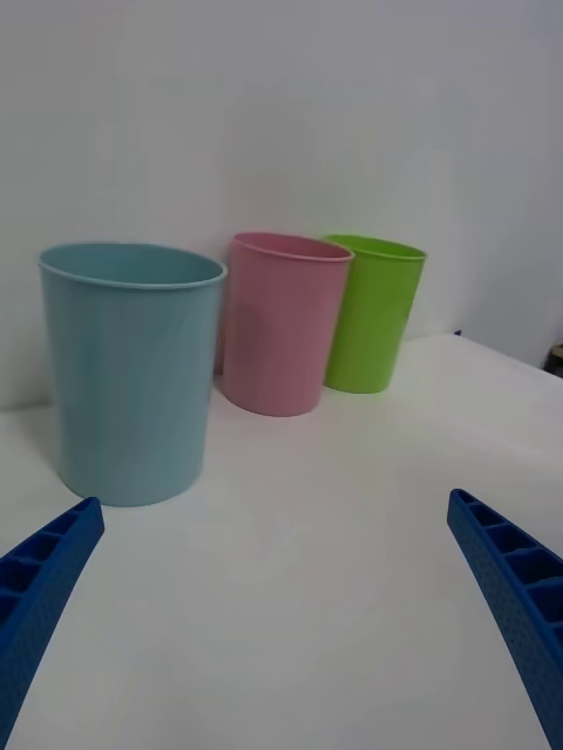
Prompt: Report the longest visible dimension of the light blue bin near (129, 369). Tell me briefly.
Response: That's around 263 mm.

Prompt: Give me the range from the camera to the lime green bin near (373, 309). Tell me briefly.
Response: It's 659 mm away.

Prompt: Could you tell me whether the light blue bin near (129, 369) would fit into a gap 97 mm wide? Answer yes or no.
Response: no

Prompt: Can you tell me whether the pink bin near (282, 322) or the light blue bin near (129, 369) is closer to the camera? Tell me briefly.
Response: Going with the light blue bin.

